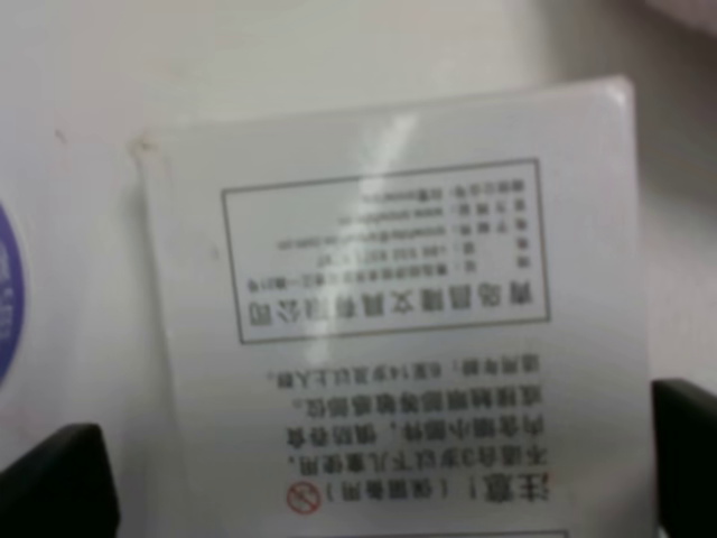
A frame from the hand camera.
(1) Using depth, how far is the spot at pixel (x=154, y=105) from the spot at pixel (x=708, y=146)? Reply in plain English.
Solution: About 4.6 inches, straight-line.
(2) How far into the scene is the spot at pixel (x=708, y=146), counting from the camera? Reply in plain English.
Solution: That's 5.4 inches.
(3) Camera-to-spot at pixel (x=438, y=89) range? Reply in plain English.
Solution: It's roughly 5.6 inches from the lens.
